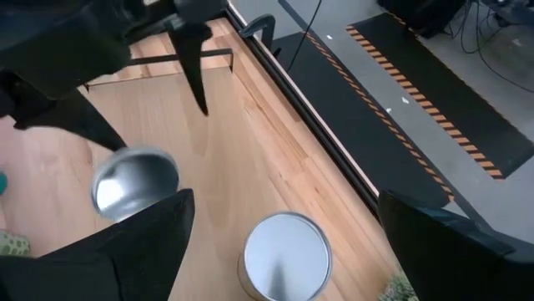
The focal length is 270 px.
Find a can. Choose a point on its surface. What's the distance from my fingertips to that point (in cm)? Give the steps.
Where the fingertips would meet: pixel (291, 198), depth ≈ 10.9 cm
Can: pixel (284, 263), depth ≈ 20.3 cm
Ahead = object depth - fingertip depth = 20.3 - 10.9 = 9.4 cm
Right of the fingertips ≈ 0.5 cm
Down from the fingertips ≈ 6.5 cm
Distance = sqrt(ahead^2 + right^2 + down^2) = sqrt(9.4^2 + 0.5^2 + 6.5^2) = 11.4 cm
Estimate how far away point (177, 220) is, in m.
0.088
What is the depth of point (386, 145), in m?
1.598
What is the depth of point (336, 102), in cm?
170.8
